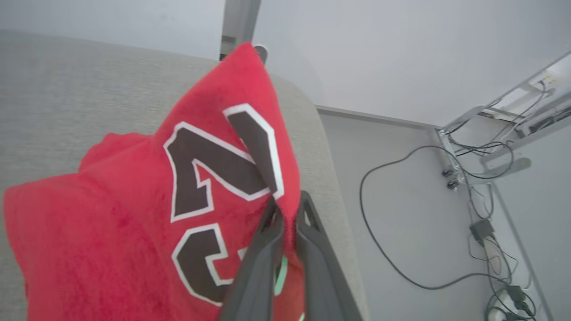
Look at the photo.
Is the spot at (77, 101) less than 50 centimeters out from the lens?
yes
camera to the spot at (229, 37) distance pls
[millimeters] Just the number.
487
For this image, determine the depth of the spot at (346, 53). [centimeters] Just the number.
59.9
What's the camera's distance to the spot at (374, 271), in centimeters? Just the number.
59.7
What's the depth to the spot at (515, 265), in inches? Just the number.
29.1
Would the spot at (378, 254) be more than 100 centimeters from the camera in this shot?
no
